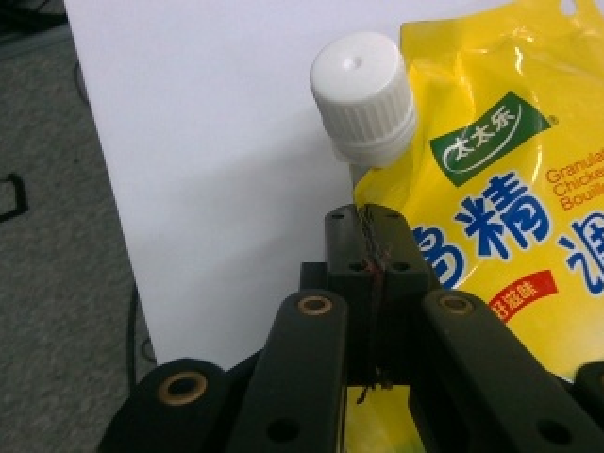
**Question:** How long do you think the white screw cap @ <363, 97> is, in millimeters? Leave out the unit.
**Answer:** 31

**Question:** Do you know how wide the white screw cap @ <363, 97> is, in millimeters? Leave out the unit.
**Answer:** 21

